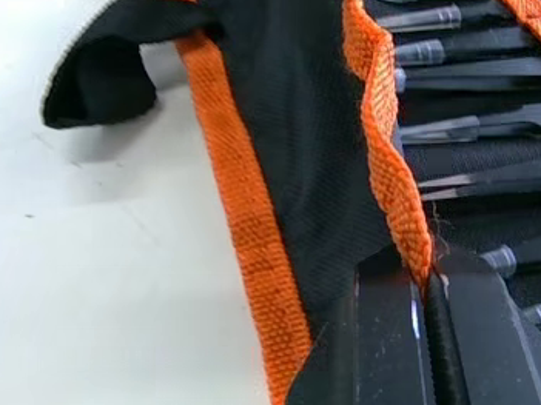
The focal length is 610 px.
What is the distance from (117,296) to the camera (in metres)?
0.133

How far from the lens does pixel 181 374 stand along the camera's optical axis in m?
0.122

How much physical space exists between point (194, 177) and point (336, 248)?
0.042 meters

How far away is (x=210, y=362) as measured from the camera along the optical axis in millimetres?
123

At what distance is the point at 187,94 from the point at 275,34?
2.9 centimetres

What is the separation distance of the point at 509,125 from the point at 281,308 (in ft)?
0.235

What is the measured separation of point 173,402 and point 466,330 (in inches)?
2.81

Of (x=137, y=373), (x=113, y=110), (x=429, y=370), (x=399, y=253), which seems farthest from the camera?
(x=113, y=110)

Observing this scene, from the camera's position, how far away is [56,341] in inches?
5.04

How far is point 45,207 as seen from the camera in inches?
5.87

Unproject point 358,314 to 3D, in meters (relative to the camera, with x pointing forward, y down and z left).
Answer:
(0.070, 0.013, -0.010)

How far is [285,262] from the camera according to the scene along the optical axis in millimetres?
130

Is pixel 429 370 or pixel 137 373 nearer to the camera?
pixel 429 370

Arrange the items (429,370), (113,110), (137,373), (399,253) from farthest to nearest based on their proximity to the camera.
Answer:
(113,110) → (137,373) → (399,253) → (429,370)

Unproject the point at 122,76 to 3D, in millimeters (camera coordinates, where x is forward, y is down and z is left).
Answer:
(158, -31, 36)

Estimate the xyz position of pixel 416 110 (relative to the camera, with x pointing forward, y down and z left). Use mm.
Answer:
(147, -23, -36)

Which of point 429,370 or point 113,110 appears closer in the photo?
point 429,370

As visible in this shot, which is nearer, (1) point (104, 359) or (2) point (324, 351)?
(2) point (324, 351)

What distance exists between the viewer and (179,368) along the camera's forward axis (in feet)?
0.402

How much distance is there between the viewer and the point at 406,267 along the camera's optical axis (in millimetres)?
81

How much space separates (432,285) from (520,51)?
111mm

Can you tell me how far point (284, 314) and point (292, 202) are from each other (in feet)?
0.083

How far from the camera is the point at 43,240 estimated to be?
0.143m
